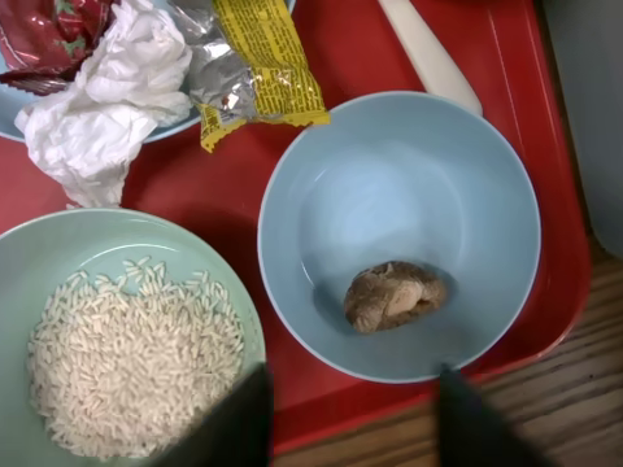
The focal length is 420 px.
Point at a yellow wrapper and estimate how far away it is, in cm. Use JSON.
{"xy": [260, 71], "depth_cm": 15.5}
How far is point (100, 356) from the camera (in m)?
0.185
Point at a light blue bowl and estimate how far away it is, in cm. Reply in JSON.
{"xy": [395, 182], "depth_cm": 21.7}
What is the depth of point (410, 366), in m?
0.181
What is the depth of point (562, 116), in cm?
23.6
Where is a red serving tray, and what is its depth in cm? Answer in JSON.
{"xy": [370, 52], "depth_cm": 21.4}
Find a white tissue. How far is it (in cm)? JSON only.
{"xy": [110, 117], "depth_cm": 16.5}
